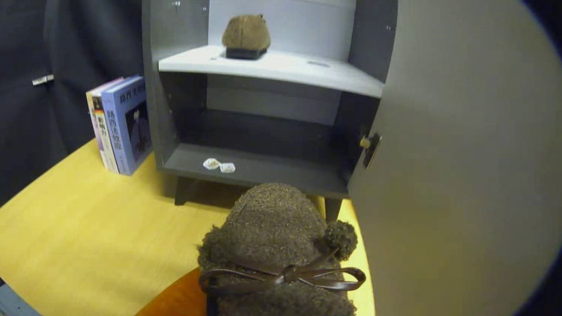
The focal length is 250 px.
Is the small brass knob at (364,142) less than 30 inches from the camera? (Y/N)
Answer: Y
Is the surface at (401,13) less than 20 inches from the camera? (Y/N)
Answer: Y
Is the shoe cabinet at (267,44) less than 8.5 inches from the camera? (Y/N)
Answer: N
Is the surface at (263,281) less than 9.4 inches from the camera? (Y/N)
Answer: Y
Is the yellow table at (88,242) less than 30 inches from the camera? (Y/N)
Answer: Y
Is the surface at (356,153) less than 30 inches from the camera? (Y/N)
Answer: Y
